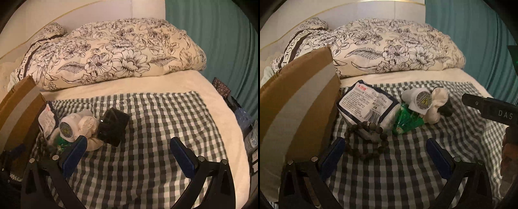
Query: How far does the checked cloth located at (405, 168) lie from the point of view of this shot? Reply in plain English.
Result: From where the picture was taken, the checked cloth located at (405, 168) is about 13.3 centimetres away.
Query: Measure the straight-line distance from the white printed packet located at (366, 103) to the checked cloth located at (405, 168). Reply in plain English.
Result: The distance of the white printed packet located at (366, 103) from the checked cloth located at (405, 168) is about 13.8 centimetres.
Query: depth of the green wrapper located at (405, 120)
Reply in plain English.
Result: Judging by eye, the green wrapper located at (405, 120) is 17.7 centimetres from the camera.
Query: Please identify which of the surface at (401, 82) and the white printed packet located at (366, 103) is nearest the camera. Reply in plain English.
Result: The nearer to the camera, of the surface at (401, 82) and the white printed packet located at (366, 103), is the white printed packet located at (366, 103).
